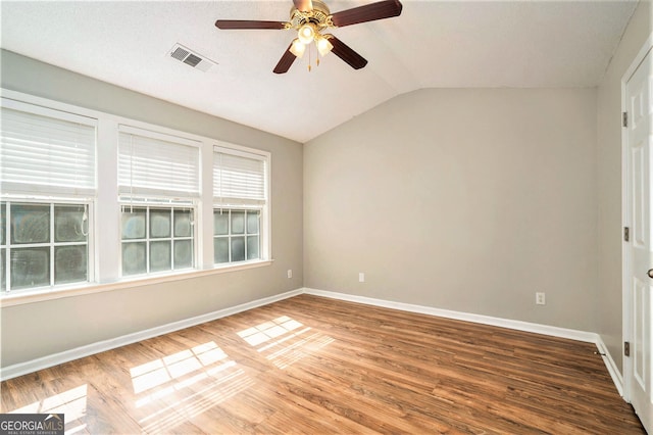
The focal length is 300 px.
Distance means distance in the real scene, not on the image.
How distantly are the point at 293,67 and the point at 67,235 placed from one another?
267cm

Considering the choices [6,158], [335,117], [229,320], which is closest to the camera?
[6,158]

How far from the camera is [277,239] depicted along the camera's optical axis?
15.5 ft

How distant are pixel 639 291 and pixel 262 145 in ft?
13.6

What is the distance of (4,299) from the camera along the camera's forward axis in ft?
7.67

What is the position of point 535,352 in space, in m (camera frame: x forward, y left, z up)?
(2.83, -1.94, -1.26)

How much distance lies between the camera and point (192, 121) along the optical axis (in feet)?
11.8

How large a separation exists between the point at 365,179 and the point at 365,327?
2.09 meters

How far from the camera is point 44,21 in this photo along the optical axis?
2.19 meters

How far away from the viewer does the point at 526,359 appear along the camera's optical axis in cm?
269

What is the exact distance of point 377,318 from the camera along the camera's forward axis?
3.85 meters

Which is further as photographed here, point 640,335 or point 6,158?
point 6,158

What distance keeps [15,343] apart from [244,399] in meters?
1.91

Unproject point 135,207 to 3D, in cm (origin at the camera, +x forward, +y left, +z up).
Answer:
(317, 199, 10)

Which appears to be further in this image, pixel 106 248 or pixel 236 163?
pixel 236 163

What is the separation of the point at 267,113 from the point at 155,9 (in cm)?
185

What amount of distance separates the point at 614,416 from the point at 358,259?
3.05 metres

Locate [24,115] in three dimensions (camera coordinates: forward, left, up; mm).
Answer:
(2500, 2475, 833)

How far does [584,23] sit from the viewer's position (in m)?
2.23

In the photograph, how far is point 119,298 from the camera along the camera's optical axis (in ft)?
9.77

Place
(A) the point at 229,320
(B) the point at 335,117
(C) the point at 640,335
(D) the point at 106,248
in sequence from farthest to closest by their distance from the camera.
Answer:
(B) the point at 335,117 > (A) the point at 229,320 > (D) the point at 106,248 > (C) the point at 640,335

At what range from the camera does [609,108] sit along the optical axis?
2.60 m

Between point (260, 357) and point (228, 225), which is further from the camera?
point (228, 225)
